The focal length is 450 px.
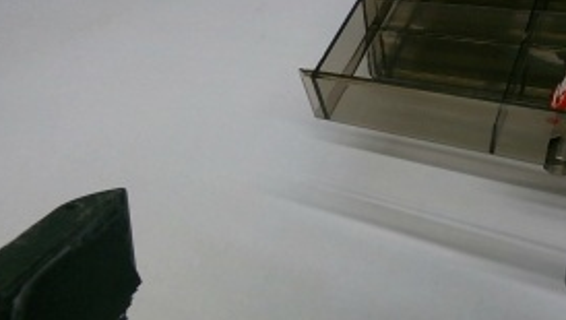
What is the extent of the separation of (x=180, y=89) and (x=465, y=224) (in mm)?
205

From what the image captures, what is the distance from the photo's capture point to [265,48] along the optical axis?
12.46 inches

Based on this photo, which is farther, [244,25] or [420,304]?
[244,25]

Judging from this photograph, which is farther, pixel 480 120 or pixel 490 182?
pixel 490 182

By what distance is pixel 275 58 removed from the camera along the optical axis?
1.001 feet

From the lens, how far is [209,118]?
28.2 centimetres

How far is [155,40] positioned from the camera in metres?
0.362

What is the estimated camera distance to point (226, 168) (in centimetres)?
25.0

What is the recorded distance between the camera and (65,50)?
0.389 metres

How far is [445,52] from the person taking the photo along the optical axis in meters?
0.229

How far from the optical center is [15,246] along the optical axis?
67mm

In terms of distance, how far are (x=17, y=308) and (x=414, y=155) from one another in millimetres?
194

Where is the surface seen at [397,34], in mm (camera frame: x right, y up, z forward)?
(60, 65, 233)

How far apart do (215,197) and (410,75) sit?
122 mm

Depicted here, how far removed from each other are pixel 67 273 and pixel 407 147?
0.187 m

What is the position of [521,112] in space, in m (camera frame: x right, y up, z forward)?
(0.080, 0.016, 0.147)

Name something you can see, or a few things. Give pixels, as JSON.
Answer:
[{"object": "drawer", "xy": [533, 83]}]

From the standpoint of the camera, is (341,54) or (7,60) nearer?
(341,54)
